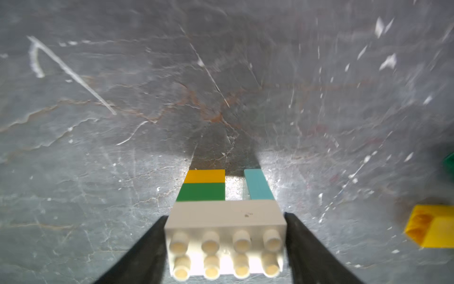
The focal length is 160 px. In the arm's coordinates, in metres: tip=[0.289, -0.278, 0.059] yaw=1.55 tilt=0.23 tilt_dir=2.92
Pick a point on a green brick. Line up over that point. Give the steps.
Green brick: pixel (193, 191)
Spot straight below the gripper: (226, 225)
Error right in the picture ≈ -0.022 m
Error up in the picture ≈ 0.010 m
Picture right, in the arm's axes = (cos(yaw), sin(yaw)) = (cos(1.55), sin(1.55)) = (0.021, 1.000)
Picture up, in the arm's axes = (-sin(yaw), cos(yaw)) = (-1.000, 0.021)
Move = error right · picture right + error up · picture up = -0.022 · (0.021, 1.000) + 0.010 · (-1.000, 0.021) = (-0.010, -0.022) m
Goal = tip + move = (0.289, -0.278) + (-0.010, -0.022) = (0.279, -0.300) m
Length of the move = √((-0.010)² + (-0.022)²) = 0.024 m
Lined up to begin with (within 0.02 m)? 0.024 ≥ 0.02, so no
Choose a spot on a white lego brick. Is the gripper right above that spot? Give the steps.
White lego brick: pixel (249, 222)
Spot straight below the gripper: (226, 225)
Error right in the picture ≈ 0.012 m
Error up in the picture ≈ 0.011 m
Picture right, in the arm's axes = (cos(yaw), sin(yaw)) = (cos(1.55), sin(1.55)) = (0.021, 1.000)
Picture up, in the arm's axes = (-sin(yaw), cos(yaw)) = (-1.000, 0.021)
Move = error right · picture right + error up · picture up = 0.012 · (0.021, 1.000) + 0.011 · (-1.000, 0.021) = (-0.011, 0.012) m
Goal = tip + move = (0.289, -0.278) + (-0.011, 0.012) = (0.278, -0.266) m
Length of the move = √((-0.011)² + 0.012²) = 0.016 m
Lined up (within 0.02 m)? 0.016 < 0.02, so yes
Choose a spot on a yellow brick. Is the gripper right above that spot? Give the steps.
Yellow brick: pixel (197, 175)
Spot straight below the gripper: (226, 225)
Error right in the picture ≈ -0.021 m
Error up in the picture ≈ 0.012 m
Picture right, in the arm's axes = (cos(yaw), sin(yaw)) = (cos(1.55), sin(1.55)) = (0.021, 1.000)
Picture up, in the arm's axes = (-sin(yaw), cos(yaw)) = (-1.000, 0.021)
Move = error right · picture right + error up · picture up = -0.021 · (0.021, 1.000) + 0.012 · (-1.000, 0.021) = (-0.012, -0.021) m
Goal = tip + move = (0.289, -0.278) + (-0.012, -0.021) = (0.277, -0.299) m
Length of the move = √((-0.012)² + (-0.021)²) = 0.024 m
Lined up (within 0.02 m)? 0.024 ≥ 0.02, so no
